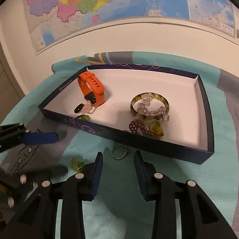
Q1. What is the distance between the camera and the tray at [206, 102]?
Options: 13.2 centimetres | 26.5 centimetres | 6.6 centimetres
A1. 13.2 centimetres

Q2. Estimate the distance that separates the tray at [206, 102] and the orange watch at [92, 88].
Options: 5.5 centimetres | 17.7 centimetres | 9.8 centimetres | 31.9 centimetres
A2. 17.7 centimetres

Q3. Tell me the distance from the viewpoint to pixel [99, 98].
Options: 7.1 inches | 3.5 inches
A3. 7.1 inches

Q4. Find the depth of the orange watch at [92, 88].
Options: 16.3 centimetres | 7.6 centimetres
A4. 16.3 centimetres

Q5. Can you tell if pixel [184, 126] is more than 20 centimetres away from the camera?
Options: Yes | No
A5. No

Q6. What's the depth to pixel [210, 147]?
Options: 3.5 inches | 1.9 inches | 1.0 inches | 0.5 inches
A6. 3.5 inches

